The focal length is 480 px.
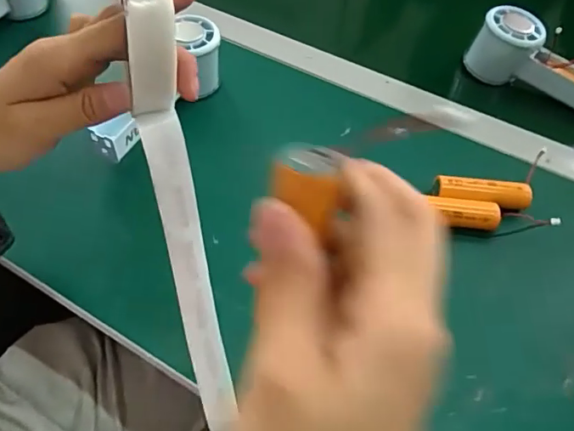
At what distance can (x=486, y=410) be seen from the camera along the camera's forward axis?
32.3 centimetres

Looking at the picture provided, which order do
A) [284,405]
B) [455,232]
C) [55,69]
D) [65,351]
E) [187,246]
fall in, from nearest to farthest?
[284,405]
[55,69]
[187,246]
[455,232]
[65,351]

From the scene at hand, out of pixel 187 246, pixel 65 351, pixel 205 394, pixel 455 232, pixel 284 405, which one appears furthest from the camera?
pixel 65 351

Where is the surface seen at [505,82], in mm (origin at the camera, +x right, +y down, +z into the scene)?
(227, -139, 498)

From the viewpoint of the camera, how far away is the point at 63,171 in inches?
15.33

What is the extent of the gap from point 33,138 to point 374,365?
0.18m

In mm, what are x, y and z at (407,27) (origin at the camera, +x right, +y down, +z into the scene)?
(304, -475, 1177)

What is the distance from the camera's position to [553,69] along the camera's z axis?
460mm

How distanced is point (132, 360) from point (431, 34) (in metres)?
1.04

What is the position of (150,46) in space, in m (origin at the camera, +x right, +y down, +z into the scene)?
(-0.061, -0.076, 0.206)

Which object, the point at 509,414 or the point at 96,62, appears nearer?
the point at 96,62

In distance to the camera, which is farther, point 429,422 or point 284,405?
point 429,422

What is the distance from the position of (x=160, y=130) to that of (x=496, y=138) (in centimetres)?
35.7

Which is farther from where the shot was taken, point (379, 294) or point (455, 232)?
point (455, 232)

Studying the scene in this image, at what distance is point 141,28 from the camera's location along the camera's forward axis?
0.20 m

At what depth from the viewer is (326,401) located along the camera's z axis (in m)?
0.13

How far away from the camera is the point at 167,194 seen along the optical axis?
0.24m

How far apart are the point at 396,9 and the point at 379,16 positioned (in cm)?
4.7

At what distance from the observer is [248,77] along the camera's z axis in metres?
0.49

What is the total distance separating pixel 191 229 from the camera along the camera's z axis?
25.3 cm

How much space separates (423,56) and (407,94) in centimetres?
85.2

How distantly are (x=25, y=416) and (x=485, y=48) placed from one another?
0.54 metres

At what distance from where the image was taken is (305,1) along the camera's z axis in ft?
3.82
